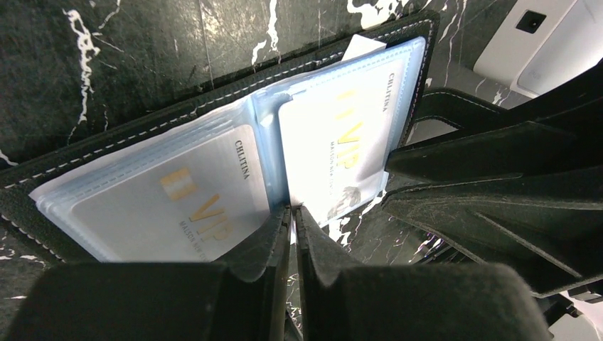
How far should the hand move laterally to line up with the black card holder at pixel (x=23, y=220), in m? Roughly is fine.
About 0.08 m left.
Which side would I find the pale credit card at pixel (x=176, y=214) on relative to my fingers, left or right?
Left!
